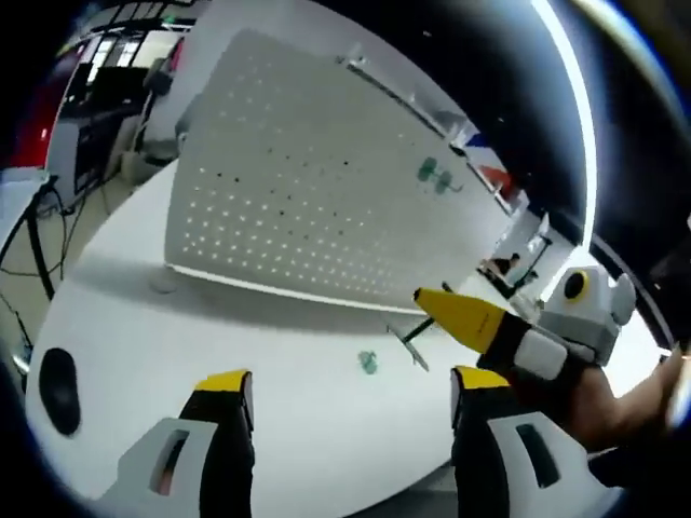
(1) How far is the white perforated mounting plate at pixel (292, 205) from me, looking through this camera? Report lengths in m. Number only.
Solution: 0.313
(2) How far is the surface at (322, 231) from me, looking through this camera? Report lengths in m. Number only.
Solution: 0.358
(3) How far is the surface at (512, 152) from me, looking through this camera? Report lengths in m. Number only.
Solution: 2.843
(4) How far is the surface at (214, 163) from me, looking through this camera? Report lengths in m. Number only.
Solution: 0.235
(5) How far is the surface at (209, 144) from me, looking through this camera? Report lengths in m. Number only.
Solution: 0.217
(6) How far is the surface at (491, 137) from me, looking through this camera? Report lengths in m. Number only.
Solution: 2.866
